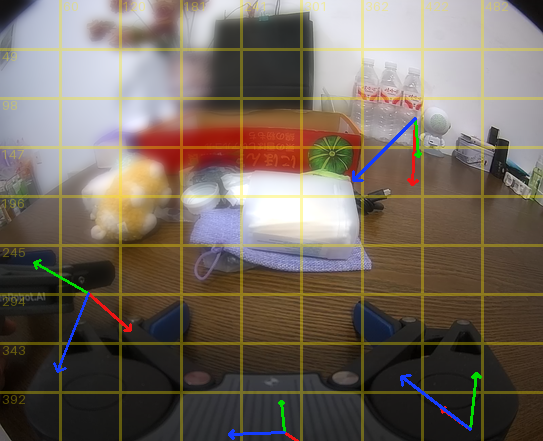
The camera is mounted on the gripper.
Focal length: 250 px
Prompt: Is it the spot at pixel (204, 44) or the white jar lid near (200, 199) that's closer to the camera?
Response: the white jar lid near (200, 199)

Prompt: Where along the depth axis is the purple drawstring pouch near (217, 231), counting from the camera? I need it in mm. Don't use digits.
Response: two hundred three millimetres

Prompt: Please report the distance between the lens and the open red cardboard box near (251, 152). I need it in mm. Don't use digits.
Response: three hundred twenty millimetres

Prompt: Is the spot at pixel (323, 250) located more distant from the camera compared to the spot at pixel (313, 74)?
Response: no

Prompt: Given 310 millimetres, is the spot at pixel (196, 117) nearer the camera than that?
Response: no

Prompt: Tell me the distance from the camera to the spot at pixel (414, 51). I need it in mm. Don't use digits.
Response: four hundred forty-seven millimetres

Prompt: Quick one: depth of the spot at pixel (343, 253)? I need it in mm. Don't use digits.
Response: one hundred eighty-four millimetres

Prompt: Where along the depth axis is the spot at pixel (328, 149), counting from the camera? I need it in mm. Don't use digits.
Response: three hundred one millimetres

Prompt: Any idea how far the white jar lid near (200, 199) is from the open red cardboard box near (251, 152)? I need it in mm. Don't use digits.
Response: one hundred eighteen millimetres

